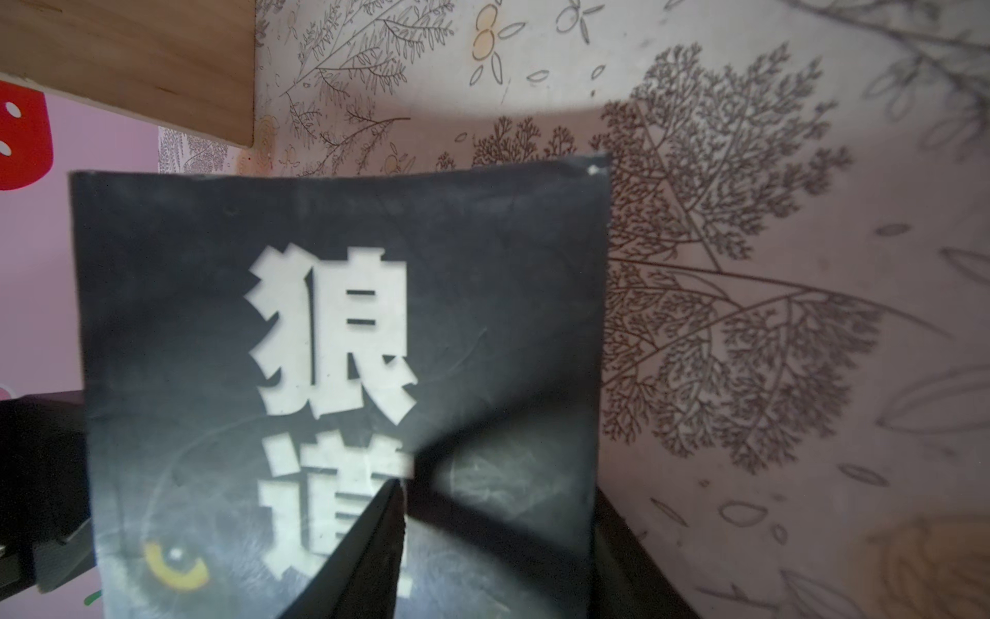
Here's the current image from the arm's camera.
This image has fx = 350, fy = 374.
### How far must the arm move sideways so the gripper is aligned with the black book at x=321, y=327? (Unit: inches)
1.8 inches left.

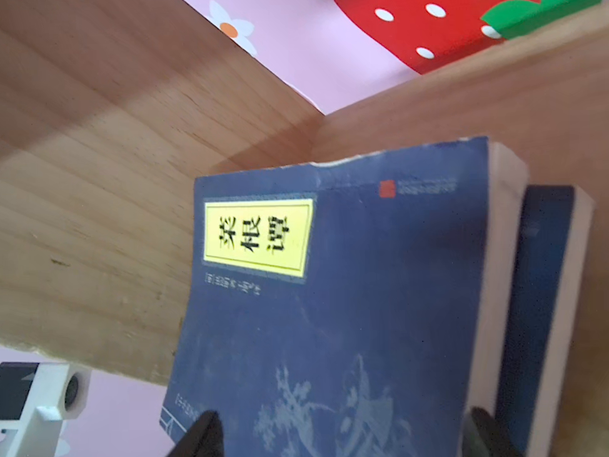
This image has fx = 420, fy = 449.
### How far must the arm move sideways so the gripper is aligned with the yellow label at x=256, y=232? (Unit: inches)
1.6 inches left.

